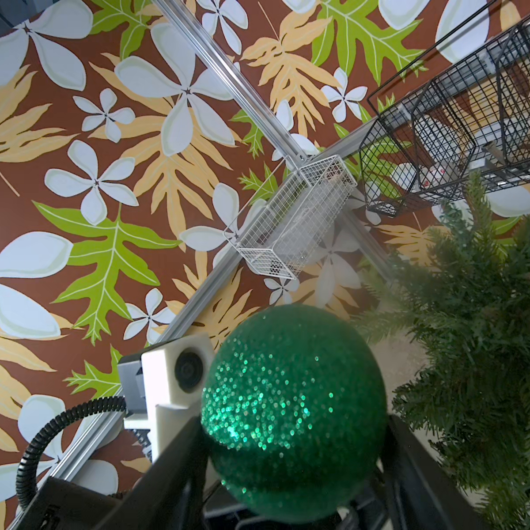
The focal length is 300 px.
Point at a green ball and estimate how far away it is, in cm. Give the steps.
Pixel: (294, 405)
Endpoints: (205, 386), (382, 440)
Size in the image = √((382 - 205)² + (440 - 386)²) = 185 px
True size ≈ 5.2 cm
Distance = focal length × true size / size in the image = 300 × 5.2 / 185 = 8.4 cm
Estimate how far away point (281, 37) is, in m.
0.556
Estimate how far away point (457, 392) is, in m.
0.229
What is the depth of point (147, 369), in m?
0.154
